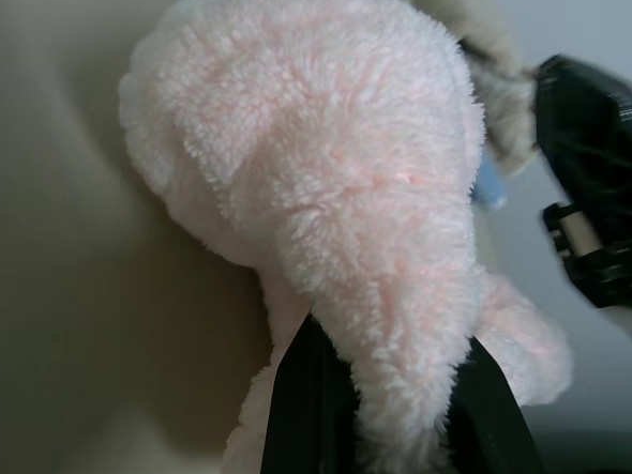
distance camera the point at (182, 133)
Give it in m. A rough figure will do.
That's 0.08 metres.
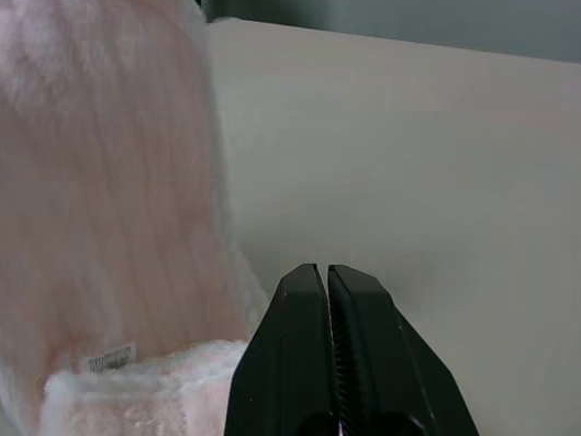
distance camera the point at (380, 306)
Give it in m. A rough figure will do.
That's 0.07 metres.
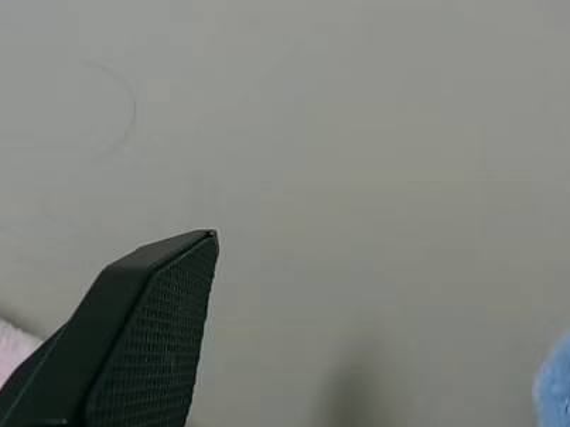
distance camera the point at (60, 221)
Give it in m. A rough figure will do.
That's 0.16 metres.
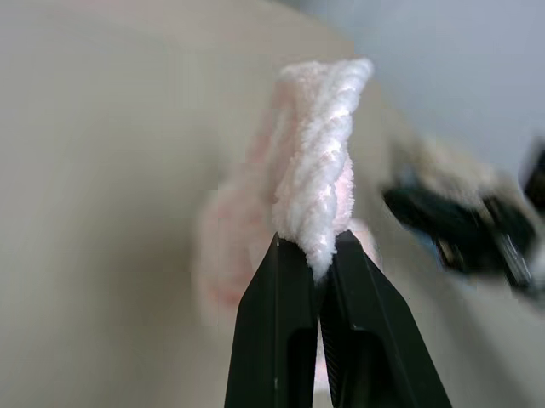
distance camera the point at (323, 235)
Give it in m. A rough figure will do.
That's 0.07 metres.
